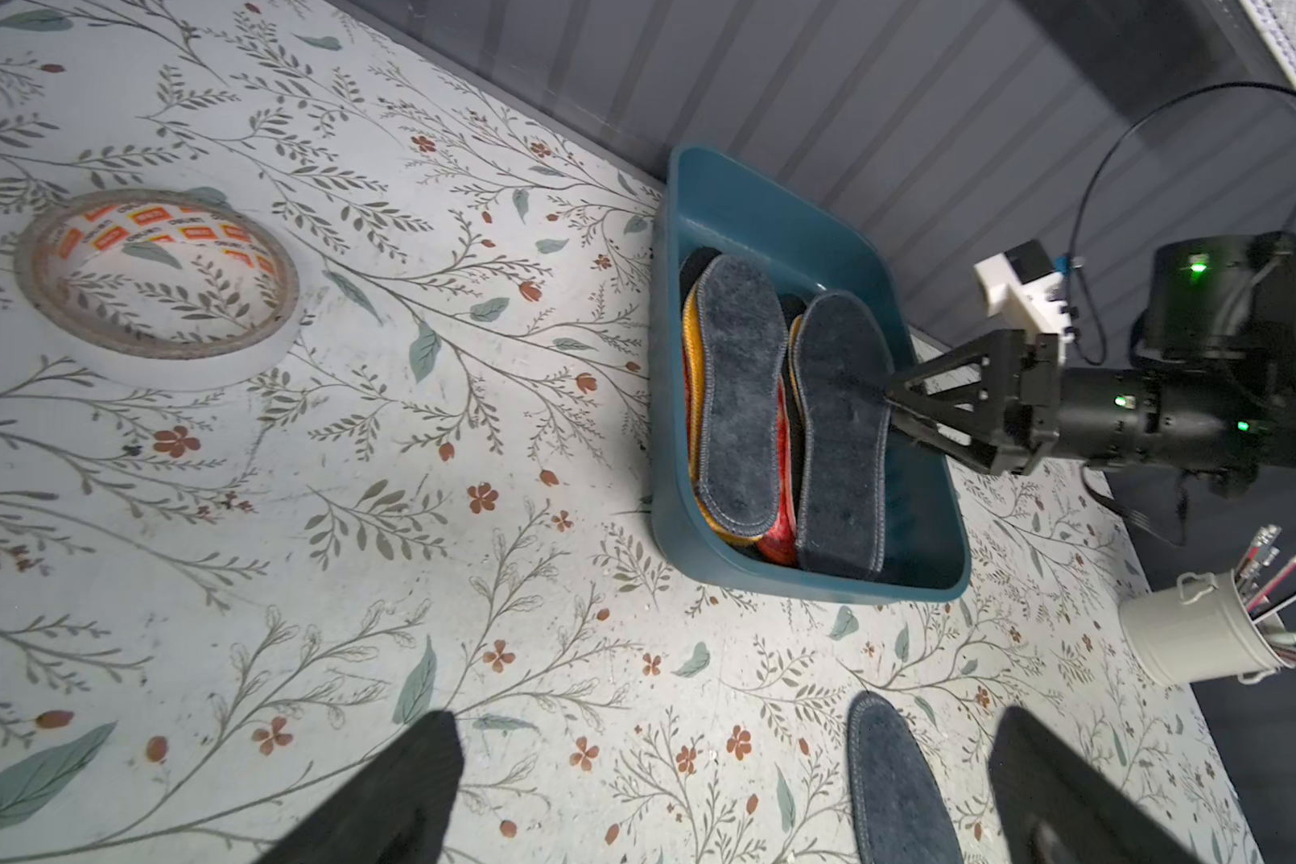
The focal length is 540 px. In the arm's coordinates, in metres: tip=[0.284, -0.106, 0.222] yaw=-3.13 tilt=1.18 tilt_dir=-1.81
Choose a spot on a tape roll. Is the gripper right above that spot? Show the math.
Tape roll: at (155, 281)
Where the gripper would land: (477, 808)
Gap right in the image ≈ -0.200 m
Gap up in the image ≈ 0.190 m
Image right, in the arm's axes = (cos(yaw), sin(yaw)) = (cos(-3.13), sin(-3.13)) = (-1.000, -0.012)
Image up, in the arm's axes = (-sin(yaw), cos(yaw)) = (0.012, -1.000)
Move = gap right × image right + gap up × image up = -0.200 × (-1.000, -0.012) + 0.190 × (0.012, -1.000) = (0.202, -0.188) m
Target = tip + move = (0.284, -0.106) + (0.202, -0.188) = (0.486, -0.294) m
Distance to move = √(0.202² + (-0.188)²) = 0.276 m
Lined up (within 0.02 m)? 0.276 ≥ 0.02, so no
